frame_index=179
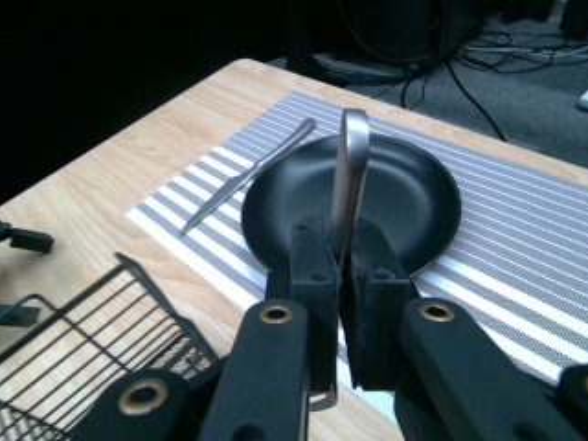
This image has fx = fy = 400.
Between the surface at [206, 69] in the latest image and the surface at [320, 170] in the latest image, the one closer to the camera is the surface at [320, 170] in the latest image.
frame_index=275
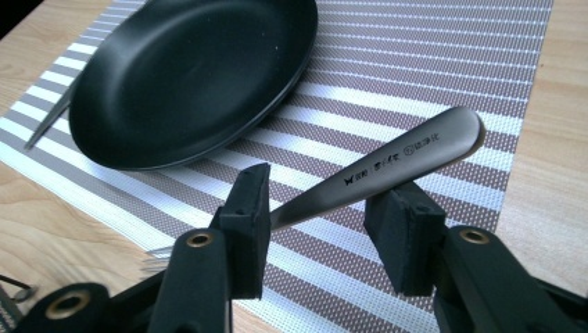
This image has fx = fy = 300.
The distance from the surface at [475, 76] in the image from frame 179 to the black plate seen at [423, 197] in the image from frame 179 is 1.5 metres.
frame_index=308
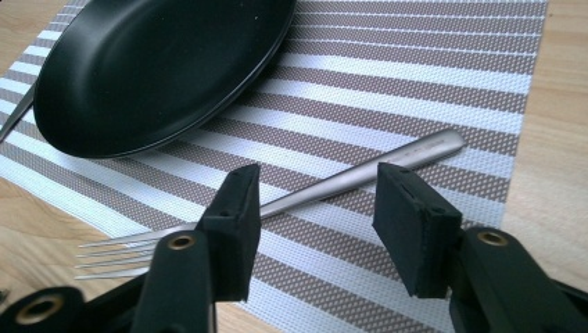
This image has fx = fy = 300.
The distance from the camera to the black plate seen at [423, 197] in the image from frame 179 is 0.4 metres.
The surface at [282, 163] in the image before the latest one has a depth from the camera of 0.2 metres.
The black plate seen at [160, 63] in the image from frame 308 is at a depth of 0.2 metres.
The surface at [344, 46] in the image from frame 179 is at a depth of 1.7 metres.
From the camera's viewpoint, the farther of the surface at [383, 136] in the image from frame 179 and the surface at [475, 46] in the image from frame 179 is the surface at [475, 46] in the image from frame 179.
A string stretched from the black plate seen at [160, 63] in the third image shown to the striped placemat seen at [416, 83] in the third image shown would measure 0.2 metres.
